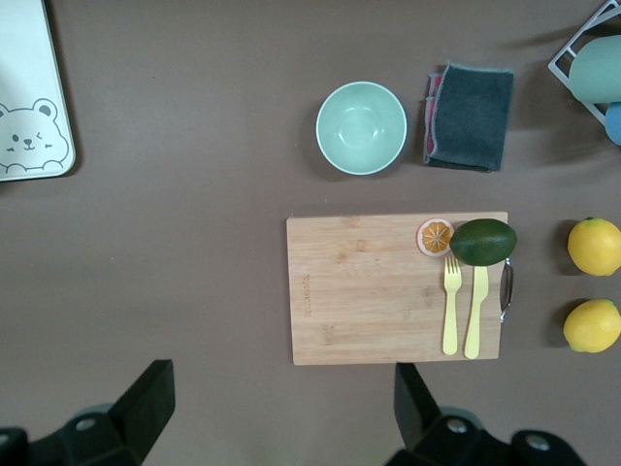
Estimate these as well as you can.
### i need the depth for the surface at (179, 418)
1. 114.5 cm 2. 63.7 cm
2.

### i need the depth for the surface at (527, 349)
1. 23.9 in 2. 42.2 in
1.

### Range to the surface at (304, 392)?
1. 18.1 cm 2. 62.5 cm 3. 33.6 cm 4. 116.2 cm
2.

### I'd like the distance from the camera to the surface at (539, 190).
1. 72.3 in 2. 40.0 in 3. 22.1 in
3.

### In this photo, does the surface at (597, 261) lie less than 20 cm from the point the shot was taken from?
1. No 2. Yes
1.

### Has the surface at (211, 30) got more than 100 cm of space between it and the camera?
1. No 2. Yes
1.

